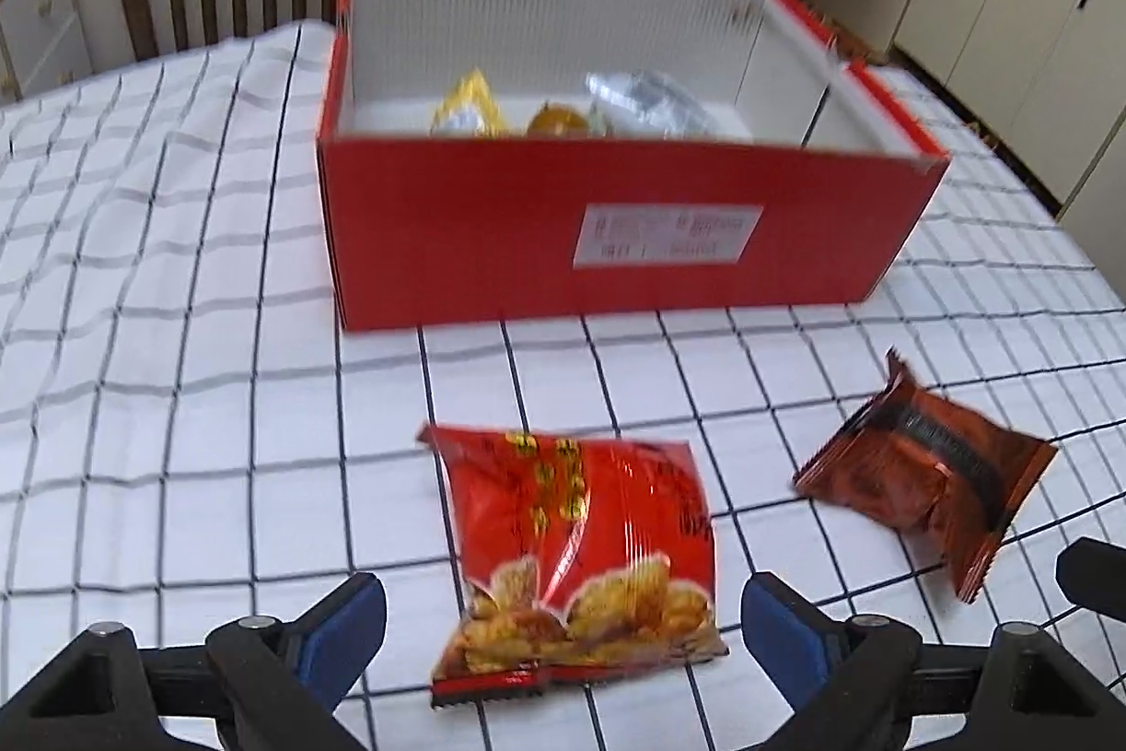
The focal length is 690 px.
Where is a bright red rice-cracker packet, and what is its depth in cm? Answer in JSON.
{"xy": [584, 543], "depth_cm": 19.8}
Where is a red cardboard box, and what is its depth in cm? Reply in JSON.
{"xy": [799, 205], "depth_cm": 27.9}
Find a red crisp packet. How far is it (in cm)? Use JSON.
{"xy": [911, 459], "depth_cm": 24.9}
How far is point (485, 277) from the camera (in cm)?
28.6
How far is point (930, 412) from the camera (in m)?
0.252
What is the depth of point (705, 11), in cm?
39.5
